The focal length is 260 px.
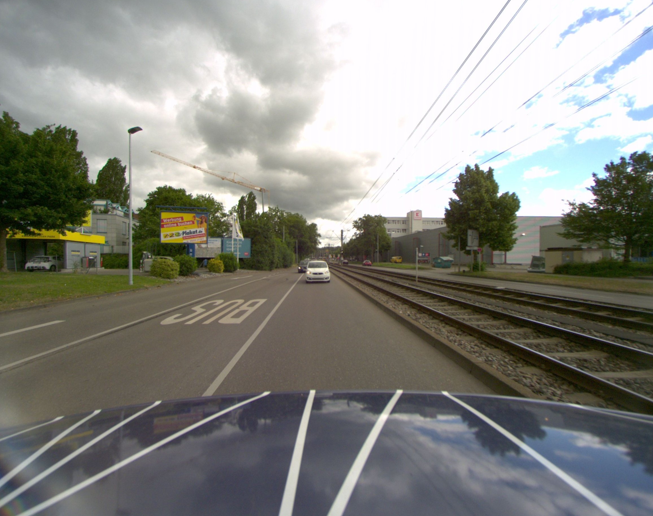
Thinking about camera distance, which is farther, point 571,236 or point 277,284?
point 571,236

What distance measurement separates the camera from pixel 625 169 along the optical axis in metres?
19.1

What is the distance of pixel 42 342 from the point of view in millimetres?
5175

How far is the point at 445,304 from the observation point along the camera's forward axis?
8929mm

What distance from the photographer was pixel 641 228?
19.4 m

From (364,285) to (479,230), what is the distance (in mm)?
19710

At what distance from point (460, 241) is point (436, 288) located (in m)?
19.0

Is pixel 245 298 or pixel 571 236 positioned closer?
pixel 245 298

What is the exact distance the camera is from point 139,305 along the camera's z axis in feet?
30.4

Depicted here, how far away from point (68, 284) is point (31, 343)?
308 inches

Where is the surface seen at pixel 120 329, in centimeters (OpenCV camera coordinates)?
(-522, 181, 620)

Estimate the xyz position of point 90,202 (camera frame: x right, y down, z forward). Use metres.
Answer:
(-13.14, -3.10, 13.60)

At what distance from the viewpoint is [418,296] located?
434 inches

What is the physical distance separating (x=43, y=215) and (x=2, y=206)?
2797 millimetres

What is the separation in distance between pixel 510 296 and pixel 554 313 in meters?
3.85

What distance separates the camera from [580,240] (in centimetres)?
2317

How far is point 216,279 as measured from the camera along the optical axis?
2122 centimetres

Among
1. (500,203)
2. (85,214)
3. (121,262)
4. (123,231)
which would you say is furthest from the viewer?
(123,231)

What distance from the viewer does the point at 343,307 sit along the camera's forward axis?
8.74m

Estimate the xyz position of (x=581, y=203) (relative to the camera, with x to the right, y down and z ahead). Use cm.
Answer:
(1988, -425, 2140)

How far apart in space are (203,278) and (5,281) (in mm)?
10395

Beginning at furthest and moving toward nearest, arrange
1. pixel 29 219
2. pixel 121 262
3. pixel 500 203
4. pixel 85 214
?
pixel 121 262 → pixel 500 203 → pixel 85 214 → pixel 29 219

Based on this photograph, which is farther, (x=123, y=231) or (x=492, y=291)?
(x=123, y=231)
